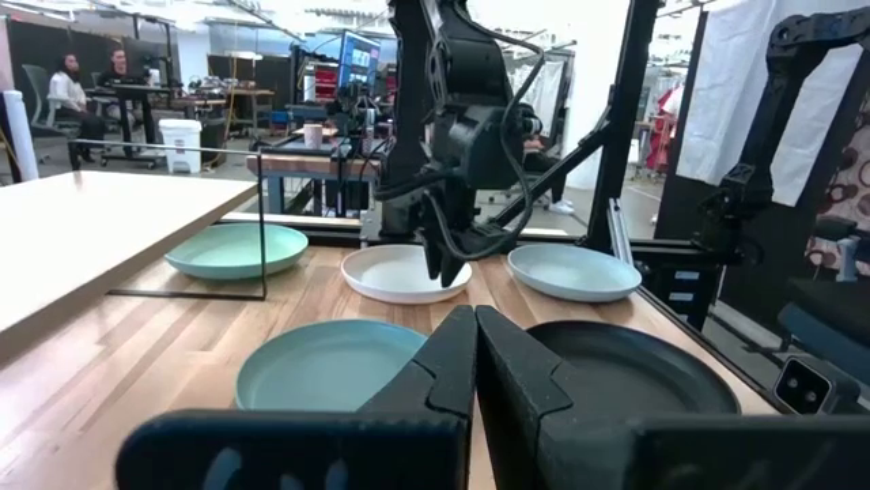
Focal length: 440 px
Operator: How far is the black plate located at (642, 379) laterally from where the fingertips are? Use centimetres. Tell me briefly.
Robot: Best guess: 19.1 cm right.
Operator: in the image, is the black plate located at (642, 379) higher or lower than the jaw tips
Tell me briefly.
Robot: The black plate located at (642, 379) is lower in the image.
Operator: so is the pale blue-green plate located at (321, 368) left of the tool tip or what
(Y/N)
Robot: Y
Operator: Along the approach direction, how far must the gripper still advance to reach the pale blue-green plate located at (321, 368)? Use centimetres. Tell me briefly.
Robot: Estimated 26.0 cm.
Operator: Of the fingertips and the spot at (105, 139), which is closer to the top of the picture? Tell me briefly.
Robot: The spot at (105, 139) is closer to the top edge than the fingertips.
